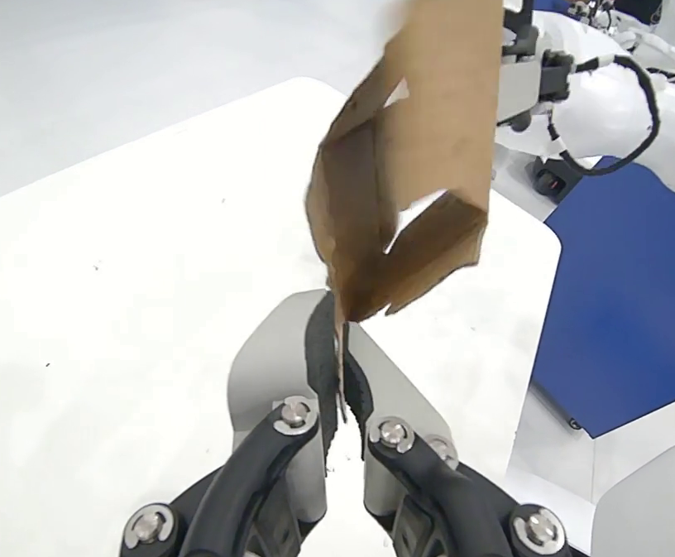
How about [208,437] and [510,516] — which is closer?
[510,516]

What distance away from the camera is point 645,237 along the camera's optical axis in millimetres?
972

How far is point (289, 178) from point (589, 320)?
3.372 ft

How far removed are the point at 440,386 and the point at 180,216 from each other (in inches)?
14.16

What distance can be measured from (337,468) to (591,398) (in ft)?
4.023

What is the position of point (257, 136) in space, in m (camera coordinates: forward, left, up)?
(0.636, 0.122, 0.216)

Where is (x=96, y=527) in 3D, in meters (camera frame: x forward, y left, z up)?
(0.254, 0.171, -0.174)

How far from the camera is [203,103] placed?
77.88 inches

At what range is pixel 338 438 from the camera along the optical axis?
13.99 inches

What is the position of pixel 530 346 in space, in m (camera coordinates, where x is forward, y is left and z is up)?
(0.523, -0.262, -0.091)

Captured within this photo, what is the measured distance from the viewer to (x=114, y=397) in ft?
1.046

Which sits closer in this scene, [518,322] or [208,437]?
[208,437]

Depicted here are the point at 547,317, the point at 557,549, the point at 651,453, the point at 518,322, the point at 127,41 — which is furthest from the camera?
the point at 127,41

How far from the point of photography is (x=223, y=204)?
1.689 feet

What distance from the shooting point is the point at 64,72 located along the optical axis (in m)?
1.793

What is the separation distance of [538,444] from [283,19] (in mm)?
3121

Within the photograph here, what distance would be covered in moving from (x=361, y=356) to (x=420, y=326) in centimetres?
38.3

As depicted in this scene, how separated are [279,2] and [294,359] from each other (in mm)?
3755

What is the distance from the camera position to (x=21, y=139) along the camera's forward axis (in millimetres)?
1453

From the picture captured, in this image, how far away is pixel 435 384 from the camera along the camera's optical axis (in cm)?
43.2

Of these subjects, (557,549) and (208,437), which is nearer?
(557,549)

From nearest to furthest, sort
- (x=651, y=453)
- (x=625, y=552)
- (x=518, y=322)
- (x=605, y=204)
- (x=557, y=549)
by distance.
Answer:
(x=557, y=549), (x=625, y=552), (x=518, y=322), (x=605, y=204), (x=651, y=453)

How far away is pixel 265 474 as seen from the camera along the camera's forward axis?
0.074 meters
